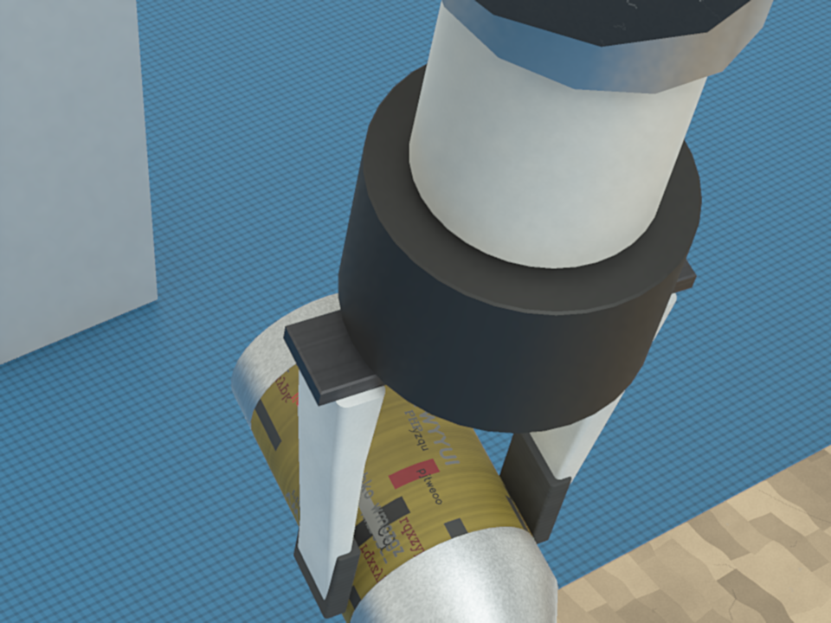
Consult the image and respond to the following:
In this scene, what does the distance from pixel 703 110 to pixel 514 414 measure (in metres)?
2.114

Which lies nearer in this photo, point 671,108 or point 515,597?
point 671,108

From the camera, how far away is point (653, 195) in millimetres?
485

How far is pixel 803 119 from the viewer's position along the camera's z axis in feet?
8.474

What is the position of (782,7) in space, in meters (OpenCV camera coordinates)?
(0.444, -0.368, 2.764)

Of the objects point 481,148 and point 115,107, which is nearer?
point 481,148

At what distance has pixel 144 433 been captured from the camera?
85.27 inches

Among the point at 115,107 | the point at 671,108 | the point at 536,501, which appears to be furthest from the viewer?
the point at 115,107

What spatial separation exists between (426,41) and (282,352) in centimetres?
207.3

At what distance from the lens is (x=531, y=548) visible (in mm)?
625

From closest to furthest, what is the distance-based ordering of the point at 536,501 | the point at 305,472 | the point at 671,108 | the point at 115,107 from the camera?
the point at 671,108
the point at 305,472
the point at 536,501
the point at 115,107

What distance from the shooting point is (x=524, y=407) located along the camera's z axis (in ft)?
1.691

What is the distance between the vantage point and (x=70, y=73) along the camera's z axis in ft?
6.848

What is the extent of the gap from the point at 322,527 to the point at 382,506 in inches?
1.30

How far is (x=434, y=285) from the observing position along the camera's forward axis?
48.9cm

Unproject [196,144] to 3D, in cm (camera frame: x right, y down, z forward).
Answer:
(-24.2, -18.4, 252.6)

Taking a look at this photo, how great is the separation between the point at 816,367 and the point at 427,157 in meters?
1.815

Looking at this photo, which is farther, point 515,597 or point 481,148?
point 515,597

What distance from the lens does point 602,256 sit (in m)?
0.491

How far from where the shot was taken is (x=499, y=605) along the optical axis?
0.608 meters

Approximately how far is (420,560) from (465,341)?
128mm

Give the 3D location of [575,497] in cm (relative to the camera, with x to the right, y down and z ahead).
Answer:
(14.8, 17.2, 211.0)
